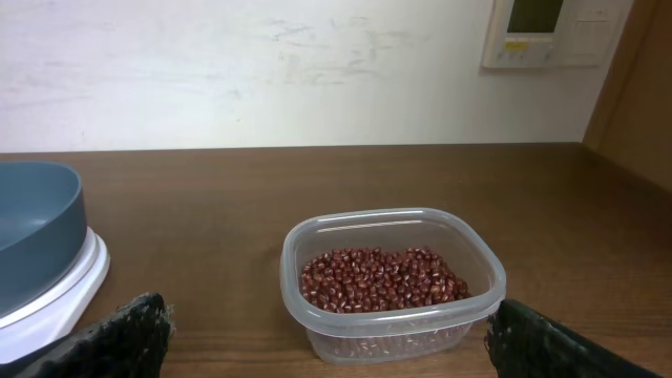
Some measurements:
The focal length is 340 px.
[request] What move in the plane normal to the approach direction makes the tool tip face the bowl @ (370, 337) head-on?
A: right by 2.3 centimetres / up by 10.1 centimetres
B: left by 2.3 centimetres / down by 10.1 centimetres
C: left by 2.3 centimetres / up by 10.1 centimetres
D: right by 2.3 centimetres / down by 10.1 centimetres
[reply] D
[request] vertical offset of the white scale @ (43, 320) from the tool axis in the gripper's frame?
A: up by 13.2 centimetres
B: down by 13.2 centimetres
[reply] B
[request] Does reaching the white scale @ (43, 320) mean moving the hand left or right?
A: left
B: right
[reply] A
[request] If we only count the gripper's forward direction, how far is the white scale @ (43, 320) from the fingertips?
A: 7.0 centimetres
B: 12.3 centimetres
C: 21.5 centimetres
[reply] B
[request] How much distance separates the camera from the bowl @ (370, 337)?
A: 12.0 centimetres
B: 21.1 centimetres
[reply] B
